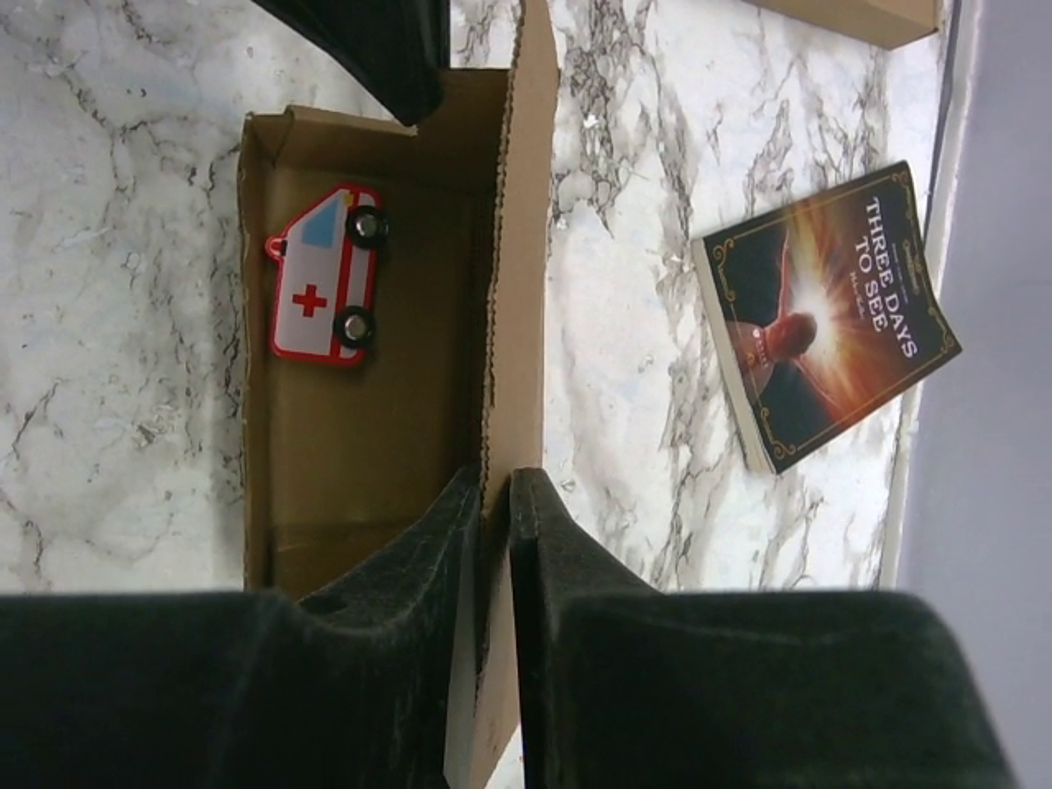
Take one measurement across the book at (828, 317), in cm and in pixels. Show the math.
Actual span ≈ 14.4 cm
Endpoints: (795, 203), (858, 421)
Apparent span = √((858 - 795)² + (421 - 203)²) = 227 px
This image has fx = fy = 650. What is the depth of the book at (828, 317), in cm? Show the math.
Distance from the camera = focal length × actual span / apparent span = 650 × 14.4 / 227 = 41.2 cm
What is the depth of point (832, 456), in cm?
43.9
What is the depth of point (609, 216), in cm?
33.5
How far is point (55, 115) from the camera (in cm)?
21.8
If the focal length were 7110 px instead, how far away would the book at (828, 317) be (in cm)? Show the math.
Distance from the camera = focal length × actual span / apparent span = 7110 × 14.4 / 227 = 451.0 cm
